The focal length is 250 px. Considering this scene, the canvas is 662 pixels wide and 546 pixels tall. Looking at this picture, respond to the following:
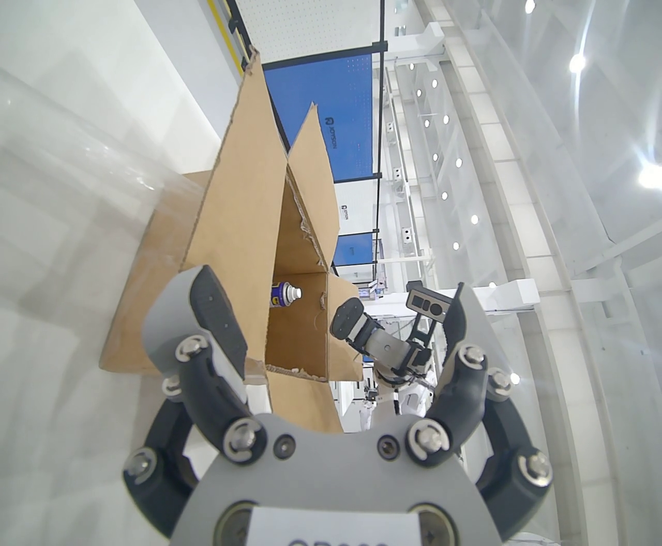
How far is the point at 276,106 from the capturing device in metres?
2.35

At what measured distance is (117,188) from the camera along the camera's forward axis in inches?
9.61

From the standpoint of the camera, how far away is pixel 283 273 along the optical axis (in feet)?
1.84

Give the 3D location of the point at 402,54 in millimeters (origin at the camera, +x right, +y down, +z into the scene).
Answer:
(1900, -6518, 7021)

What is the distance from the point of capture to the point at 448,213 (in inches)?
297.73

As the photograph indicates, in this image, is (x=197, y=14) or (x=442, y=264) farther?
(x=442, y=264)

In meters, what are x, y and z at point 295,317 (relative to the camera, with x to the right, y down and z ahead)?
(-0.091, 0.097, 0.535)

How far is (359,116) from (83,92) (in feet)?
8.80

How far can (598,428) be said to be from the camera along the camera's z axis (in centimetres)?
395.2

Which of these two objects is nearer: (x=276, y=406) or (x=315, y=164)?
(x=276, y=406)

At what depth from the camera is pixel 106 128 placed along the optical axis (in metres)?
0.23

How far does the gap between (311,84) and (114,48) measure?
2420mm

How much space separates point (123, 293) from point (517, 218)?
22.274ft

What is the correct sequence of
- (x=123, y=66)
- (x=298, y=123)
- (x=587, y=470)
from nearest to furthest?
1. (x=123, y=66)
2. (x=298, y=123)
3. (x=587, y=470)

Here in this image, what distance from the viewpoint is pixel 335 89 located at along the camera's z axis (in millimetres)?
2200

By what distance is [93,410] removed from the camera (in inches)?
8.00

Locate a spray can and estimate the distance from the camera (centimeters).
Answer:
(284, 294), 45.1 centimeters

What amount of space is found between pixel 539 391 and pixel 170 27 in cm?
759.8
